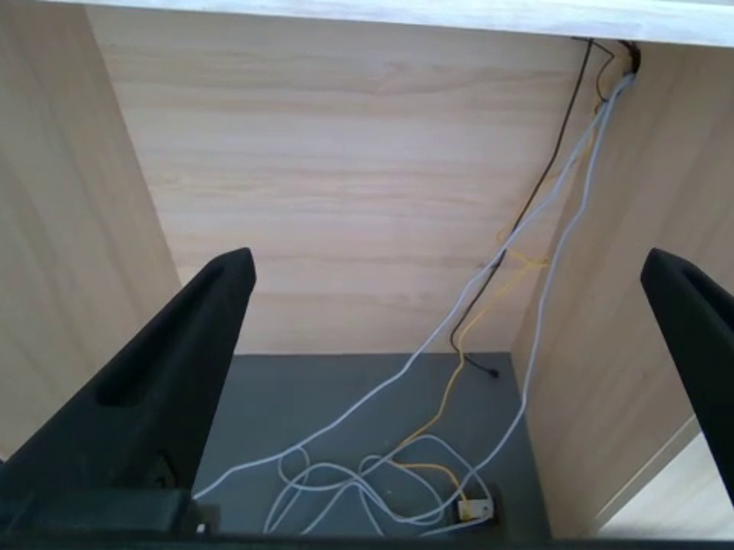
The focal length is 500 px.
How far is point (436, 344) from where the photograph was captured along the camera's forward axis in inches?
46.74

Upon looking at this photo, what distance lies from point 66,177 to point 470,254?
0.672m

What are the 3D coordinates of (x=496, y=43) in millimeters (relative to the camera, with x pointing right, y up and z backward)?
(188, 334, -718)

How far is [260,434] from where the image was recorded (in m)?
1.076

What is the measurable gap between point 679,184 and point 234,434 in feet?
3.076

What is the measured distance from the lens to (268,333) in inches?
45.92

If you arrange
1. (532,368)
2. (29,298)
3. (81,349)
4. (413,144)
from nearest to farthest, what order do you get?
(29,298)
(81,349)
(413,144)
(532,368)

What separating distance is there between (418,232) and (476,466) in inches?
19.78

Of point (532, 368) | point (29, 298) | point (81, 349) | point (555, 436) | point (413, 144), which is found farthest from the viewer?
point (532, 368)

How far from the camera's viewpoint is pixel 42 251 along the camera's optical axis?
0.635 metres

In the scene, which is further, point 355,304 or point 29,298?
point 355,304

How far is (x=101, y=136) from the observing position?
746 millimetres

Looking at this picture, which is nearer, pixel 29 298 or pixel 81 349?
pixel 29 298

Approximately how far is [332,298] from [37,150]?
1.946 feet

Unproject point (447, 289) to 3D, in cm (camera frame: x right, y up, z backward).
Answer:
(17.3, -3.3, -106.3)

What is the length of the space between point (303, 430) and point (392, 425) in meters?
0.188

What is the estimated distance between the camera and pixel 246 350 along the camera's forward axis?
1224 millimetres

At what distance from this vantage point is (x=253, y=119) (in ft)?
2.631

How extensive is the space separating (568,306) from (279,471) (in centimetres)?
65.9

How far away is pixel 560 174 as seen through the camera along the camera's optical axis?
2.786 feet

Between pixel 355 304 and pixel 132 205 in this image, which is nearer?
pixel 132 205

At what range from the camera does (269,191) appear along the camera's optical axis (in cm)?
89.6

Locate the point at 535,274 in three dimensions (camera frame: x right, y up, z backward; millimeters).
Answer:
(354, 0, -1024)
